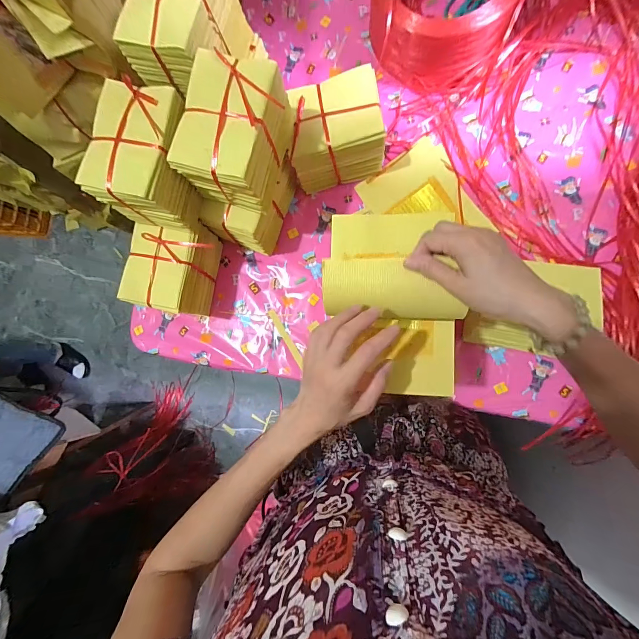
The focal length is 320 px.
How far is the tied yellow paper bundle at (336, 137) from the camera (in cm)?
58.2
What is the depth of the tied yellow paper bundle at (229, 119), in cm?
47.5
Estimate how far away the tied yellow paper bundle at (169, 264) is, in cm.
61.9
